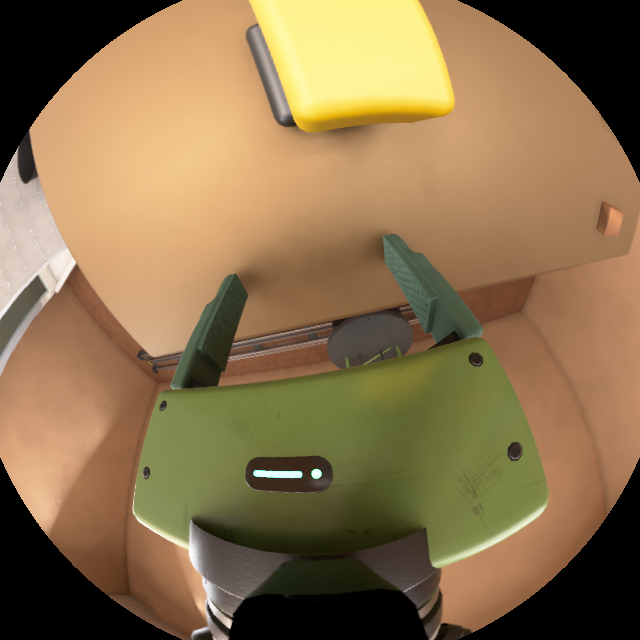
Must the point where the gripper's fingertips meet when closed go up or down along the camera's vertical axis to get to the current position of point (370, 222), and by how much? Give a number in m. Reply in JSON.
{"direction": "up", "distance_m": 0.028}

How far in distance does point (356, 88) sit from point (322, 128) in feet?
0.087

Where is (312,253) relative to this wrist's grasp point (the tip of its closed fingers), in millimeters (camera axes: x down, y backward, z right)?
(-9, -1, 2)

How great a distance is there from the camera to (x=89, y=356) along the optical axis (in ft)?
3.486

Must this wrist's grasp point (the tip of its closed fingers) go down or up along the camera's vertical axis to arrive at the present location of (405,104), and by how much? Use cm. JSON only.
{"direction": "up", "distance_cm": 3.1}

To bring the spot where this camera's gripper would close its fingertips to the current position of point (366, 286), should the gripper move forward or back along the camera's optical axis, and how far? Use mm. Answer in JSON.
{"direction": "forward", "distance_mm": 23}

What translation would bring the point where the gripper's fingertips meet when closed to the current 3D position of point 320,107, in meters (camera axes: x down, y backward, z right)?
(-0.025, 0.102, 0.007)

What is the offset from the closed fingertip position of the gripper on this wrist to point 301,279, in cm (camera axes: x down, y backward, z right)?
(0.7, -1.5, -0.7)

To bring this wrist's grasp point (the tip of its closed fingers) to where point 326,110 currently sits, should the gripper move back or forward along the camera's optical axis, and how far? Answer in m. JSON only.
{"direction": "back", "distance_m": 0.101}

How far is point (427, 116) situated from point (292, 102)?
4.7 centimetres

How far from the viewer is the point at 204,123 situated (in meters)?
0.071

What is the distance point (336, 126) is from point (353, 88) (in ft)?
0.086

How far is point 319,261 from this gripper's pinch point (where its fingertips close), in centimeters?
1.0

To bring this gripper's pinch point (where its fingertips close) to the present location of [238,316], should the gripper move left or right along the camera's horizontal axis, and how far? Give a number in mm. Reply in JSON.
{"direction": "left", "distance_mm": 47}

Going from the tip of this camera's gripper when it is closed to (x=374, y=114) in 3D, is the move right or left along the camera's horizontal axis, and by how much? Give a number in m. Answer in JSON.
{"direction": "right", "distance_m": 0.025}

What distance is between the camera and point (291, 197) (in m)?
0.114

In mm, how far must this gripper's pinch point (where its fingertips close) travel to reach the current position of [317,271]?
12

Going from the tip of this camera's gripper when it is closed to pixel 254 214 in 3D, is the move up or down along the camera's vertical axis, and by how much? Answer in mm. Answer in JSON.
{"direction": "up", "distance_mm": 31}

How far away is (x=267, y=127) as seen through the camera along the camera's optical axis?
3.19 inches

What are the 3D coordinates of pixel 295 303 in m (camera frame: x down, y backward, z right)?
(-0.014, -0.172, -0.020)
